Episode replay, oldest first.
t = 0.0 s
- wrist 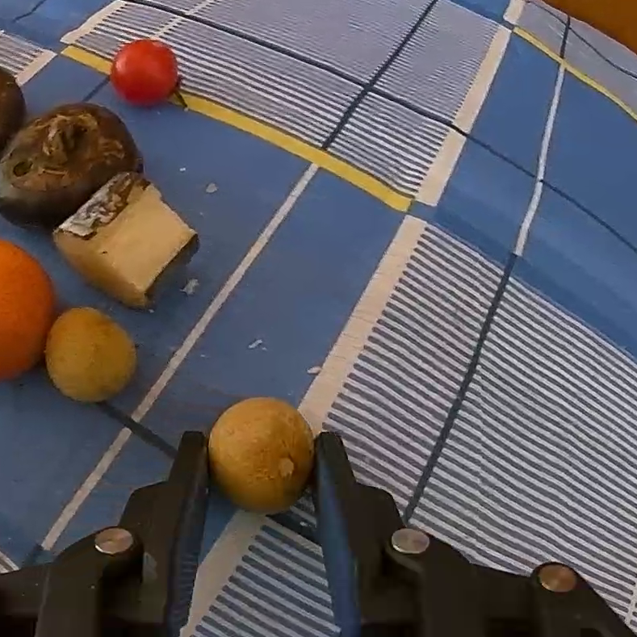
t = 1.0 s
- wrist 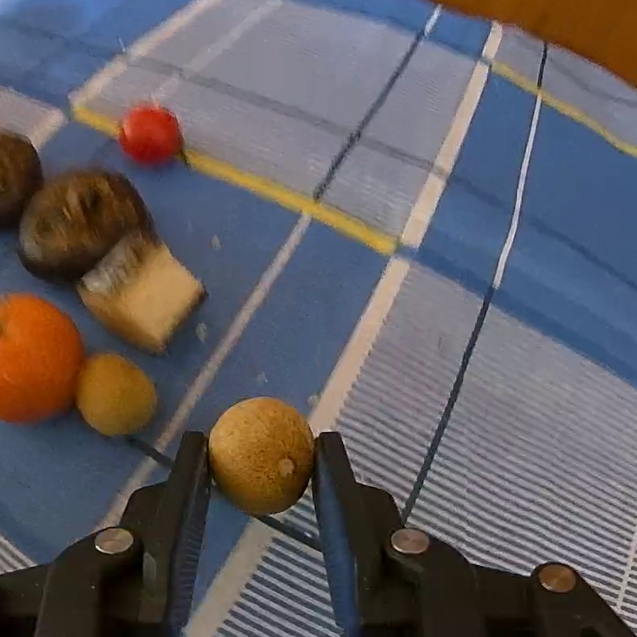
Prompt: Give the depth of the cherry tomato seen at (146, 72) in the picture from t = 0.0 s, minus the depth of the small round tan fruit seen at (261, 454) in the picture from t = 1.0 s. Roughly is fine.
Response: 6 cm

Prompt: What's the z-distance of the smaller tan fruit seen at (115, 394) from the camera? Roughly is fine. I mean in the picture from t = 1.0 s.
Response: 14 cm

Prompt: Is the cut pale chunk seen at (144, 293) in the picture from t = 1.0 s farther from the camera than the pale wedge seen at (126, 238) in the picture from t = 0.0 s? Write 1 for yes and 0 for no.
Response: 1

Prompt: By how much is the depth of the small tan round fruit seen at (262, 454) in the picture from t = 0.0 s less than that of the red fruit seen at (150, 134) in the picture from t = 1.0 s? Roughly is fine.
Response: 8 cm

